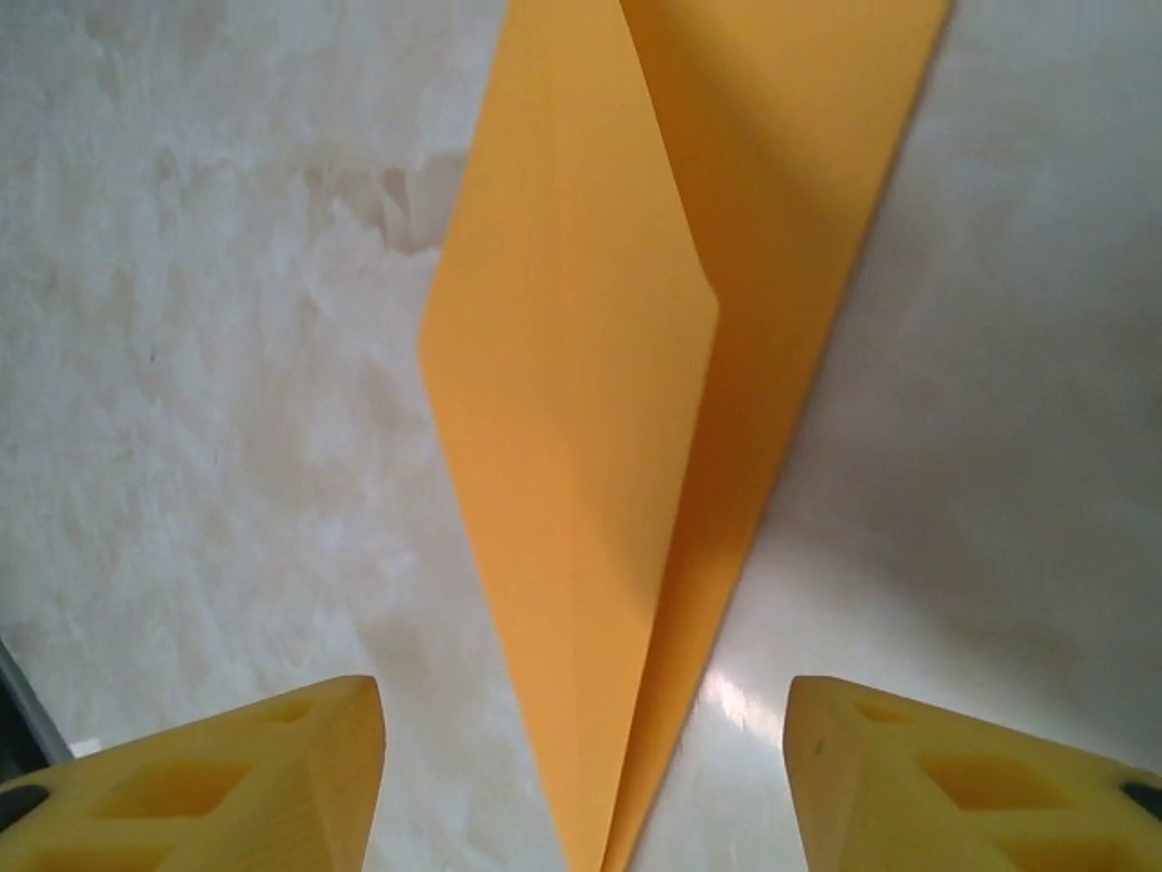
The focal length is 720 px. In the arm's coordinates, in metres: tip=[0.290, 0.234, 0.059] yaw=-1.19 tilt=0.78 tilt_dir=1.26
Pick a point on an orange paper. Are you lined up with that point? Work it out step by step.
Orange paper: pixel (679, 162)
Spot straight below the gripper: (741, 637)
Offset right in the image: about -0.011 m
Offset up in the image: about 0.089 m
Image right, in the arm's axes = (cos(yaw), sin(yaw)) = (cos(-1.19), sin(-1.19)) = (0.372, -0.928)
Image up, in the arm's axes = (-sin(yaw), cos(yaw)) = (0.928, 0.372)
Move = offset right * image right + offset up * image up = -0.011 * (0.372, -0.928) + 0.089 * (0.928, 0.372) = (0.079, 0.043) m
New position = tip + move = (0.290, 0.234) + (0.079, 0.043) = (0.369, 0.277) m
Length of the move = sqrt(0.079^2 + 0.043^2) = 0.090 m
Lined up (within 0.02 m)? 0.090 >= 0.02, so no
